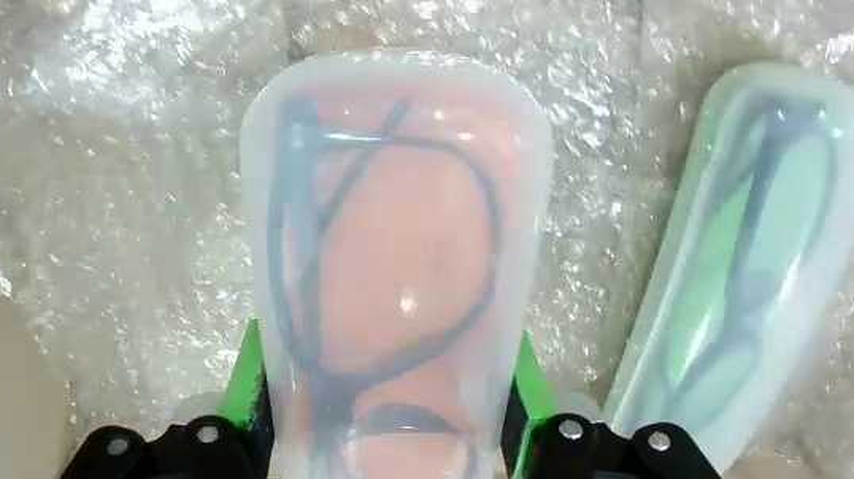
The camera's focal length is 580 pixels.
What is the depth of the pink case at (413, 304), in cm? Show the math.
Real size ≈ 5.7 cm
Endpoints: (256, 304), (526, 304)
Size in pixels = 526 − 256 = 270 px
Distance = focal length × real size ÷ size in pixels = 580 × 5.7 ÷ 270 = 12.2 cm
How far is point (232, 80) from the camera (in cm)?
15.2
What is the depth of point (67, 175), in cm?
16.5
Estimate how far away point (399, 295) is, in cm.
11.6
